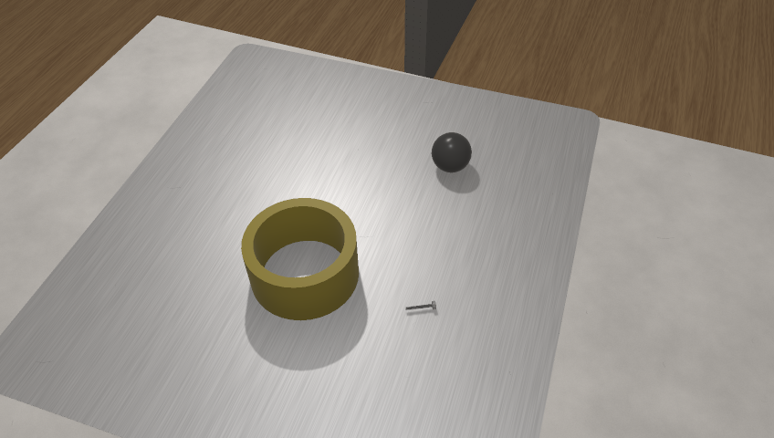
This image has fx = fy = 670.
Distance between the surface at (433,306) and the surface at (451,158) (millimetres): 157 millimeters
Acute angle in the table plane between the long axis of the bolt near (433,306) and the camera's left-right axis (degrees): 8°
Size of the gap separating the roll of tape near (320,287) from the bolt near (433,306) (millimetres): 48 millimeters
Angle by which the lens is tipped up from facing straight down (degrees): 41°
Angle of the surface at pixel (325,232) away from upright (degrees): 0°
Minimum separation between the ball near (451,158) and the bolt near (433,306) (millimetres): 147 millimeters
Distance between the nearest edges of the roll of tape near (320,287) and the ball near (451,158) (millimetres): 123 millimeters
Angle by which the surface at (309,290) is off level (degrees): 89°
